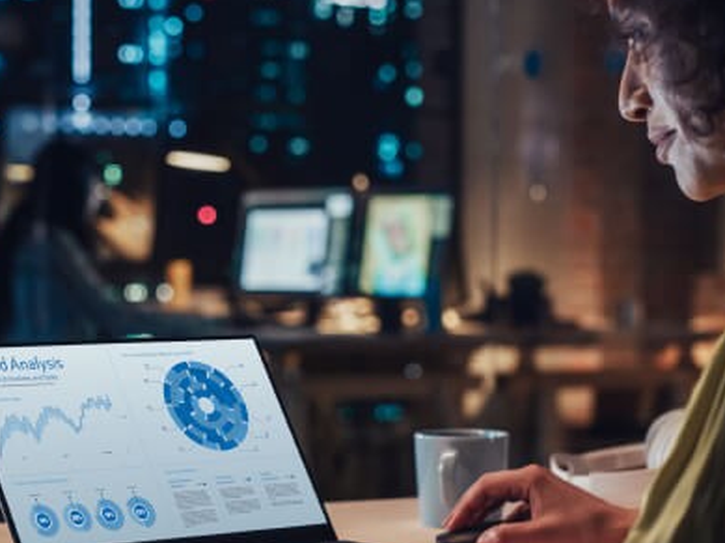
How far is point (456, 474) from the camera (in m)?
1.907
